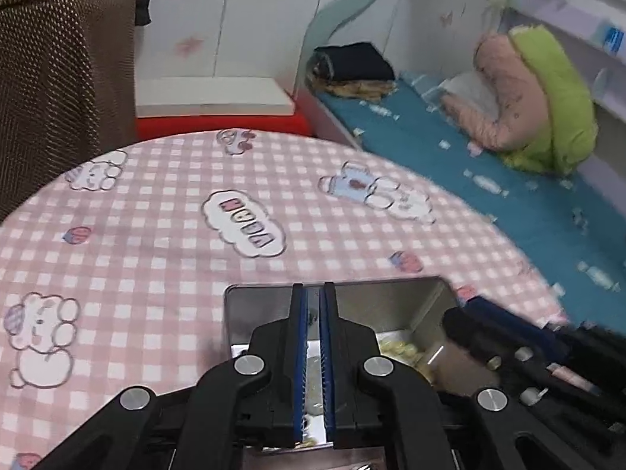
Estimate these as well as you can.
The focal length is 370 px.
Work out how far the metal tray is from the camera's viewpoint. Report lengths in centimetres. 25.5
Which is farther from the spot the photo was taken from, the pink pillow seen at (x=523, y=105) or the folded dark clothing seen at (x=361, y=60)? folded dark clothing
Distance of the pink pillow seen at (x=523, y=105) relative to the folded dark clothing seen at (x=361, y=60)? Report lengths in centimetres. 69.0
